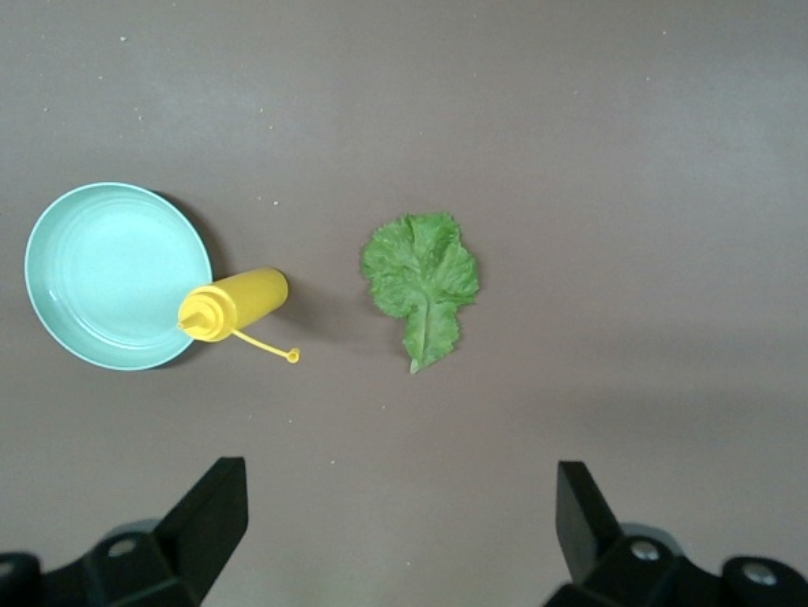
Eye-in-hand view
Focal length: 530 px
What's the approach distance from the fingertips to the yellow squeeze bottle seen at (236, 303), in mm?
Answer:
Looks like 288 millimetres.
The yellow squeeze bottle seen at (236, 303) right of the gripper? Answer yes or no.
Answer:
No
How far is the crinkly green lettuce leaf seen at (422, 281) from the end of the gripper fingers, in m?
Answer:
Close to 0.389 metres.
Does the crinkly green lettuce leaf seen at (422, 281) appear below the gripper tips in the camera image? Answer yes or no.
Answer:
No.
